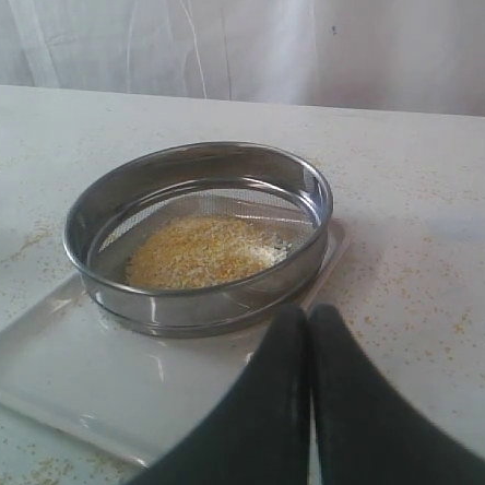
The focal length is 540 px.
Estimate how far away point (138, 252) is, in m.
0.46
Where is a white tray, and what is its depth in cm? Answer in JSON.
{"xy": [129, 392], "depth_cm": 33.6}
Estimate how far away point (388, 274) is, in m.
0.42
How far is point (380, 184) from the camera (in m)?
0.55
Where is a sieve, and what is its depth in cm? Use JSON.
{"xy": [260, 185], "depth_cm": 50.8}
